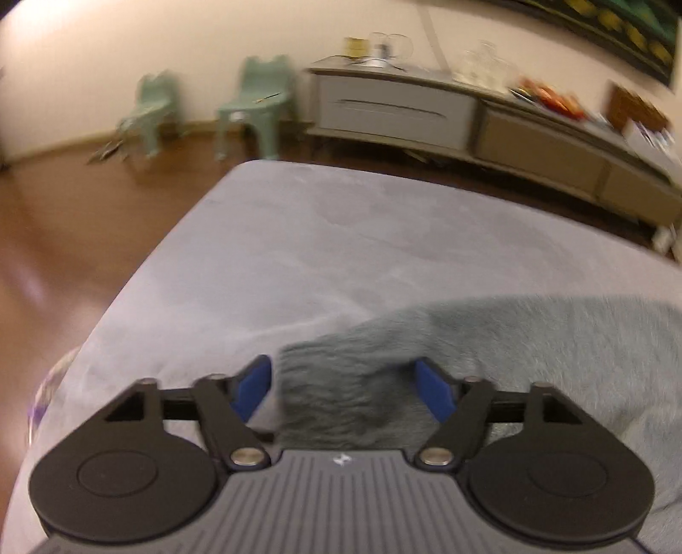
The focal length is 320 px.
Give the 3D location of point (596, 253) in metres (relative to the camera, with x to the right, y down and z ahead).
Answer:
(0.307, -0.044, 0.296)

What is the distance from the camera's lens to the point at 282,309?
232mm

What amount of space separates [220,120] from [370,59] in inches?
32.20

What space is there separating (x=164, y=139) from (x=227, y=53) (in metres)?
0.725

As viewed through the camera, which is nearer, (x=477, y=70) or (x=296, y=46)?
(x=477, y=70)

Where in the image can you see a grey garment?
(533, 350)

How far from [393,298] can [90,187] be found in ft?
6.550

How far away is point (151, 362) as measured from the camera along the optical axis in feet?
0.646

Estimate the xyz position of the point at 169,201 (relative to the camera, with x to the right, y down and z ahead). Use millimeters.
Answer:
(-745, -382, 1202)

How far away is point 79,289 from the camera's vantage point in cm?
85.5

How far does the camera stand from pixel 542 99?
1.009 metres

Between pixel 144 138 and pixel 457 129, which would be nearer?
pixel 457 129

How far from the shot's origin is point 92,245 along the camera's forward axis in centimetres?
101.7

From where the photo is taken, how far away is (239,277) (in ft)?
0.836

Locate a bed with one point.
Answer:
[299, 239]

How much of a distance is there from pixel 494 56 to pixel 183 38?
1852mm

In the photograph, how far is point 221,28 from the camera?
4.366ft

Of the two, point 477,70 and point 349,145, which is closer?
point 477,70

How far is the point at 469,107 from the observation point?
1.067 metres
